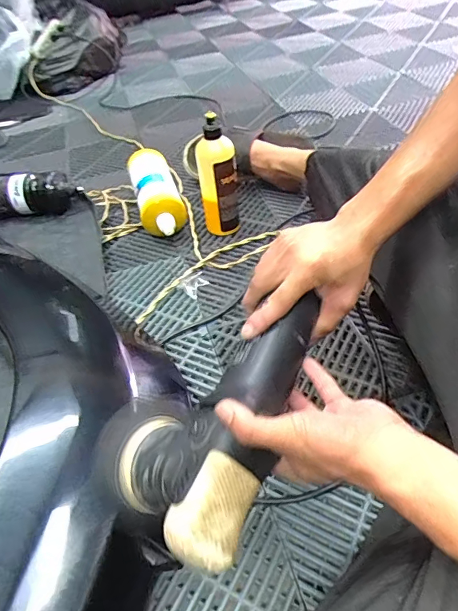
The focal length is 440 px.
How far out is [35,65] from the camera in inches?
58.03

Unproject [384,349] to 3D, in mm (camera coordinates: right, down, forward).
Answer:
(211, 60, 602)

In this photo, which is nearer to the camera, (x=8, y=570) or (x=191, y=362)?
(x=8, y=570)

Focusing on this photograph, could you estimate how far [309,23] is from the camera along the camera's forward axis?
173.9 cm

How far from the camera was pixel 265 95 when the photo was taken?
1.232 meters

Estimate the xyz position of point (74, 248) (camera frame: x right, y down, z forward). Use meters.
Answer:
(-0.285, -0.106, 0.821)

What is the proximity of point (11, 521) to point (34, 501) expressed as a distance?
2.4 cm

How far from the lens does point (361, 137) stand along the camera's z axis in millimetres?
1042

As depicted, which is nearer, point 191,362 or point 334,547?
point 334,547

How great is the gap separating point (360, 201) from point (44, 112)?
125.8 centimetres

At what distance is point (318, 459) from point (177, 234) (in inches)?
23.51

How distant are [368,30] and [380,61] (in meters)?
0.357

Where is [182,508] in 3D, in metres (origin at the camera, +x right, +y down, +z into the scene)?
(-0.033, 0.144, 0.316)

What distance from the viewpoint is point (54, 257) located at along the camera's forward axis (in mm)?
804

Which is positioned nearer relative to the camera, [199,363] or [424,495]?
[424,495]

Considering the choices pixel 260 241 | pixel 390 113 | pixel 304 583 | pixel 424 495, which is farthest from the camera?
pixel 390 113

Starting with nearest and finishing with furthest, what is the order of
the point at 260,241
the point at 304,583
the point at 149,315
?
the point at 304,583
the point at 149,315
the point at 260,241

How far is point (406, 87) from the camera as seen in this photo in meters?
1.212

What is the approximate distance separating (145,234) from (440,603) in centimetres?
72.2

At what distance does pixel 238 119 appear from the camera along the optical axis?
1179mm

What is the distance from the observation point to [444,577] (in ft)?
0.948

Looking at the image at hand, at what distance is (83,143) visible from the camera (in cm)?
118.5

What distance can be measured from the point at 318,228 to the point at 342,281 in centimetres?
6.4
